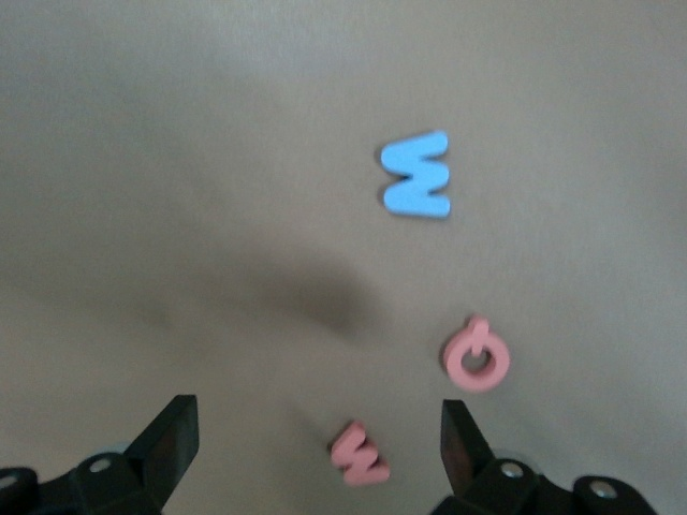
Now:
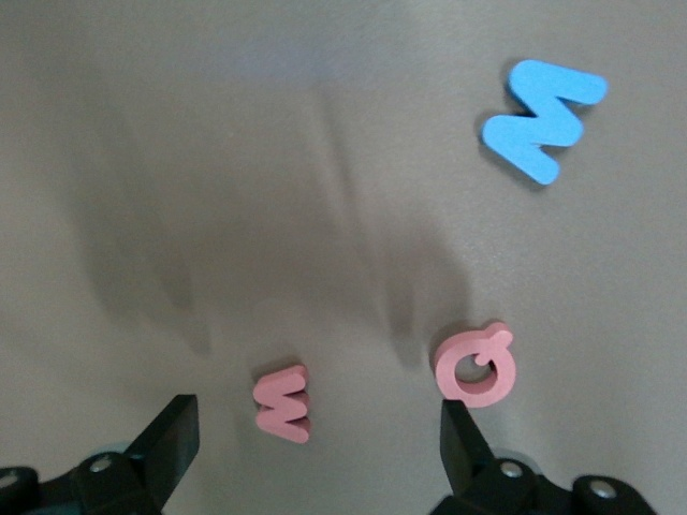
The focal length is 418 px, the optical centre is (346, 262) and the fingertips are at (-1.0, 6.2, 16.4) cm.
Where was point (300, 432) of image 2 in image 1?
[380, 472]
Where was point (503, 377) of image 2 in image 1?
[498, 354]
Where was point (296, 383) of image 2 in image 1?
[359, 437]
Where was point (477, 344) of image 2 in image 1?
[467, 339]
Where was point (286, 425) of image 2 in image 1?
[367, 473]
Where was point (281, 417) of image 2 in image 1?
[361, 469]
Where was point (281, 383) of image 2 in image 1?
[349, 442]
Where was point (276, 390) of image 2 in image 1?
[348, 449]
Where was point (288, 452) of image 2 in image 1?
[379, 491]
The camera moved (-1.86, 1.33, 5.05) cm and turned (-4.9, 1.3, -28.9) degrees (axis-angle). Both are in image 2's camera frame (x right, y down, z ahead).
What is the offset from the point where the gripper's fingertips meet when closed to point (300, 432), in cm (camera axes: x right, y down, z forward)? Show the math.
Match in image 1: (380, 472)
Lens distortion: small
With the camera's turn undone = (380, 472) rotated by (4.9, -1.3, 28.9) degrees = (277, 419)
Shift in x = 277 - 300 = -23 px
Pixels from centre = 277 - 346 = -69 px
Depth = (focal length * move right - pixels from centre * move ahead) / shift = (418 * (-1.86) - (-69) * 5.05) / (-23) = (-777.48 - (-348.45)) / (-23) = -429.03 / (-23) = 18.7 cm
Right of the camera = (x - centre x) * depth / focal length = (300 - 346) * 18.7 / 418 = -2.1 cm
Down from the camera = (y - centre y) * depth / focal length = (432 - 262) * 18.7 / 418 = 7.6 cm
Offset = (right, down, depth) - fingertips = (-2.1, 7.6, 18.7) - (-1.0, 6.2, 16.4) = (-1.1, 1.4, 2.3) cm
Would the fingertips close on that exact spot? no
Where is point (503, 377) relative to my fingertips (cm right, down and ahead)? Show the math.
Match in image 1: (498, 354)
Lens distortion: small
With the camera's turn undone = (498, 354) rotated by (4.9, -1.3, 28.9) degrees = (432, 376)
Shift in x = 432 - 503 = -71 px
Pixels from centre = 432 - 346 = 86 px
Depth = (focal length * move right - pixels from centre * move ahead) / shift = (418 * (-1.86) - 86 * 5.05) / (-71) = (-777.48 - 434.3) / (-71) = -1211.78 / (-71) = 17.1 cm
Right of the camera = (x - centre x) * depth / focal length = (503 - 346) * 17.1 / 418 = 6.4 cm
Down from the camera = (y - centre y) * depth / focal length = (377 - 262) * 17.1 / 418 = 4.7 cm
Offset = (right, down, depth) - fingertips = (6.4, 4.7, 17.1) - (-1.0, 6.2, 16.4) = (7.4, -1.5, 0.7) cm
Would the fingertips close on that exact spot? no
